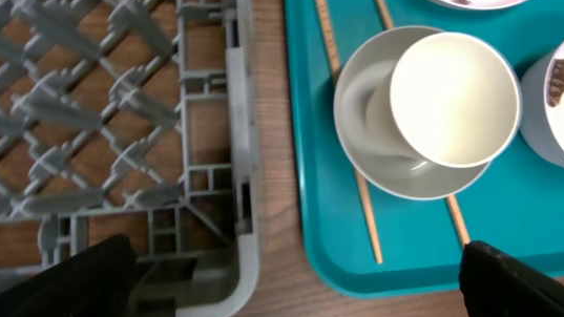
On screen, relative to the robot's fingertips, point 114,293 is lower.
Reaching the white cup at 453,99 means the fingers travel 8.6 cm to the right, 0.6 cm up and 10.8 cm forward.
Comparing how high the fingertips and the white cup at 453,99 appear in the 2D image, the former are lower.
